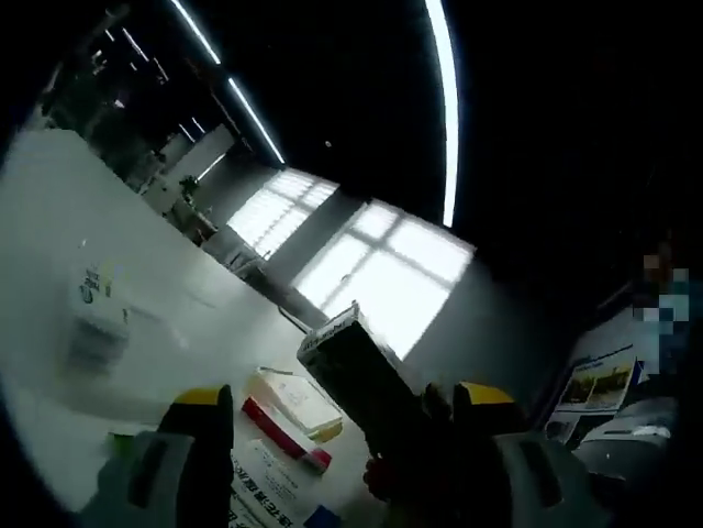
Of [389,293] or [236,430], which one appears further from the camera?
[389,293]

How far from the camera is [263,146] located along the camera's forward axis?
445.2 centimetres

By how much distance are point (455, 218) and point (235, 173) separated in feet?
16.724

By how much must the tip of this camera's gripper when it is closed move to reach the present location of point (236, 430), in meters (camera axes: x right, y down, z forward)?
(-0.128, 0.127, 0.086)

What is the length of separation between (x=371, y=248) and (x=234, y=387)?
2844 millimetres

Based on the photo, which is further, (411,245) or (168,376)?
(411,245)

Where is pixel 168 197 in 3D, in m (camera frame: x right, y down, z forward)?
(-2.498, -1.148, 2.389)

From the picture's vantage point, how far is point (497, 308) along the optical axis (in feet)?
7.173

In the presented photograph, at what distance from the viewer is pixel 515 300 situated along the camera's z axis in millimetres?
2140

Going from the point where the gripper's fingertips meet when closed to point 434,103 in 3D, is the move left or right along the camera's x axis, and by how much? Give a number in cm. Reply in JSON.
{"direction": "right", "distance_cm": 81.4}

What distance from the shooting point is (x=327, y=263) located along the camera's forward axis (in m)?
3.132

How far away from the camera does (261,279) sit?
292.8 centimetres

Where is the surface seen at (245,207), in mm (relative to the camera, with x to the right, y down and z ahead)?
(-2065, -1463, 4238)

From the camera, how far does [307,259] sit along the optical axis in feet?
10.533

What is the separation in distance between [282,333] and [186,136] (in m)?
5.786

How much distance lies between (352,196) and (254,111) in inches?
98.30

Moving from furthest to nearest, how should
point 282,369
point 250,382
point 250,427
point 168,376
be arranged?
point 282,369 > point 250,382 > point 250,427 > point 168,376

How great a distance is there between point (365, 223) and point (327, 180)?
1362 millimetres

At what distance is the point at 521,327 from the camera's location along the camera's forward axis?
199.9cm

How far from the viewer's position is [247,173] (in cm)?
471.6

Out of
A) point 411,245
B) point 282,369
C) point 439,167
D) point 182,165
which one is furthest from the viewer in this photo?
point 182,165

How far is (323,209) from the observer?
11.733 feet

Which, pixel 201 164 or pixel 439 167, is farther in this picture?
pixel 201 164

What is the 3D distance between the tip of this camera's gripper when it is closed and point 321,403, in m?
0.421

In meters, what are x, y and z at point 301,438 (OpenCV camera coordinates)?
(-0.063, 0.217, 0.262)

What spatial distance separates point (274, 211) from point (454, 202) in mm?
3040

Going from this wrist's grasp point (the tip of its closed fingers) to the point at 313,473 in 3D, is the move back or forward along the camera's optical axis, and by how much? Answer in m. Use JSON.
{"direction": "forward", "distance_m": 0.103}
